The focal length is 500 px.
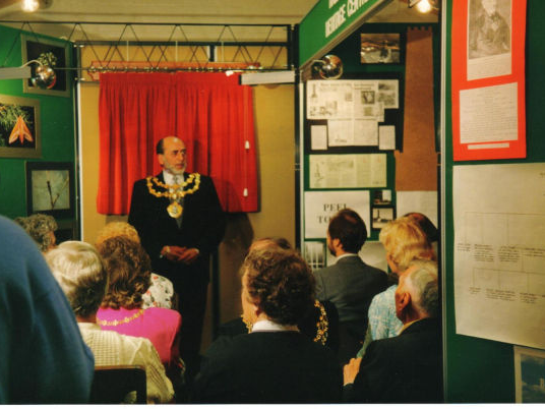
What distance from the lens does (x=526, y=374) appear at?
1293mm

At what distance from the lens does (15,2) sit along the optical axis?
300cm

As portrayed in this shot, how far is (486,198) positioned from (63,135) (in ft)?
9.55

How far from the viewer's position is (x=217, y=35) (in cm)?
357

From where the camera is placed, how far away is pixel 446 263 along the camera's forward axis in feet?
4.62

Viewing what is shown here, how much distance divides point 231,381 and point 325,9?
6.15ft

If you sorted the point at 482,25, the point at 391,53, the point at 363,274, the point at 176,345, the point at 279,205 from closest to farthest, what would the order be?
the point at 482,25 → the point at 176,345 → the point at 363,274 → the point at 391,53 → the point at 279,205

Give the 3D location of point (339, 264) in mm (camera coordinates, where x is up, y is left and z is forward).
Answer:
(-281, -314, 2373)

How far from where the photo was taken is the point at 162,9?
3.09 meters

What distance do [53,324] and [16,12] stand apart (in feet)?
9.60

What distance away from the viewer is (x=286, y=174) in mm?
3953

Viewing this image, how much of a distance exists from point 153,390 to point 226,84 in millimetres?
2649

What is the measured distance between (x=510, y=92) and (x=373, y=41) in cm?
226

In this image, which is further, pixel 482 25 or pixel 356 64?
pixel 356 64

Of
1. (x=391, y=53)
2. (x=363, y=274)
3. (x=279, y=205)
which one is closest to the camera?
(x=363, y=274)

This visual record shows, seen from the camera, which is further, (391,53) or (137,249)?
(391,53)

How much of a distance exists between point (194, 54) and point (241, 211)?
1.21 meters

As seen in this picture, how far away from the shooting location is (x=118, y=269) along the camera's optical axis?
5.67 feet

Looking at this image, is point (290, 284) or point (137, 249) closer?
point (290, 284)

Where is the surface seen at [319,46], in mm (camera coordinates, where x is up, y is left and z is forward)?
(844, -252, 2680)

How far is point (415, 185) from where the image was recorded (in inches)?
136

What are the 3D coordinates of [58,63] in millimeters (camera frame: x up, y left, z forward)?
(959, 1457, 3380)

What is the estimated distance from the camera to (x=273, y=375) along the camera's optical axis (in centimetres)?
130
